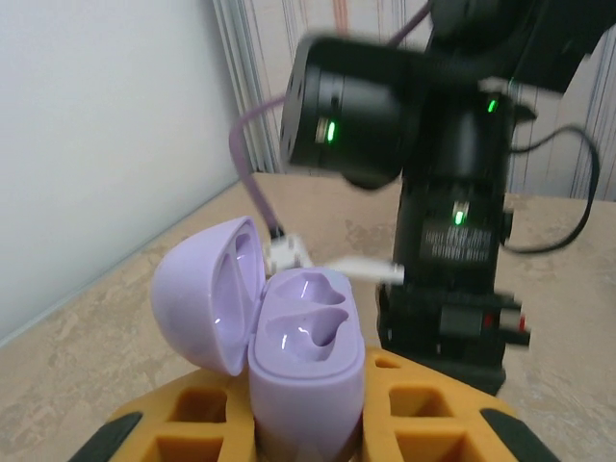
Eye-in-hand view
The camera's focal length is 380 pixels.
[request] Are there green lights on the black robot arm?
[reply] Yes, there are.
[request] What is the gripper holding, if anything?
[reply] An open lilac case
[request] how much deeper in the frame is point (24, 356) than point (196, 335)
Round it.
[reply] 41 centimetres
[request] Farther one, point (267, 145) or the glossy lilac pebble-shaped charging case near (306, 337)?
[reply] point (267, 145)
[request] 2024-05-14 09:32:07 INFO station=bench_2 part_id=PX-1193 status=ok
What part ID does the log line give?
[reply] PX-1193
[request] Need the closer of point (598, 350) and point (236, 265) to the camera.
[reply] point (236, 265)
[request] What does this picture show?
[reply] A yellow gripper holds an open, empty lilac earbud-style case above a mottled tan surface, with a black robot arm with green lights behind it.
